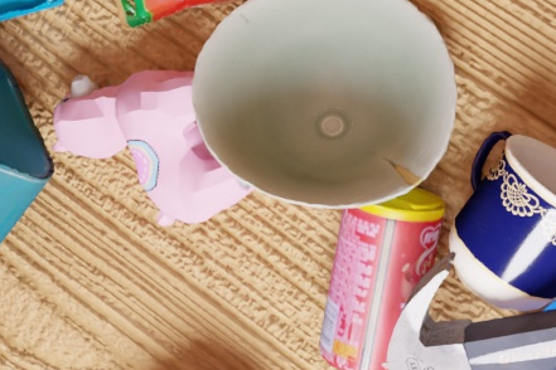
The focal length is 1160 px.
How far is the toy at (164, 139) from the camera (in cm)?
82.3
